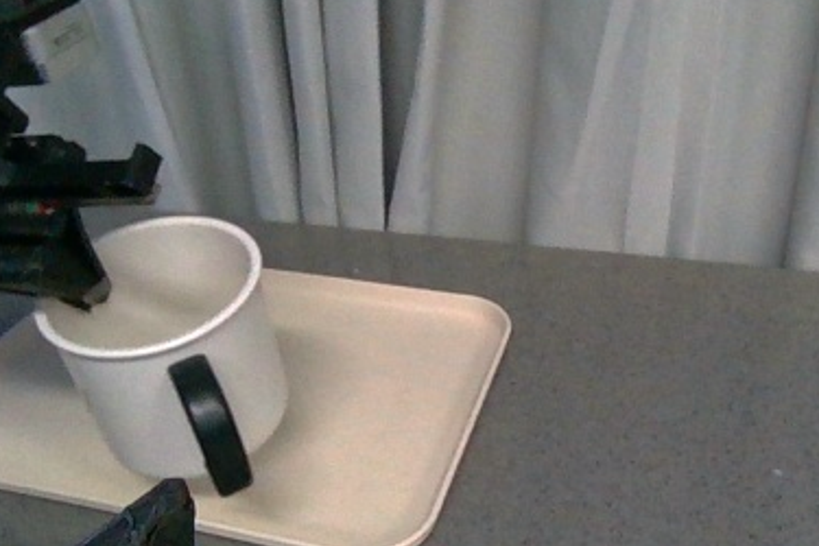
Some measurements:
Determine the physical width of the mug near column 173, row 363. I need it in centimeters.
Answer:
From the image, the width of the mug near column 173, row 363 is estimated at 8.9 cm.
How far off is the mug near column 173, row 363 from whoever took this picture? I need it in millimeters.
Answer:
The mug near column 173, row 363 has a depth from the camera of 359 mm.
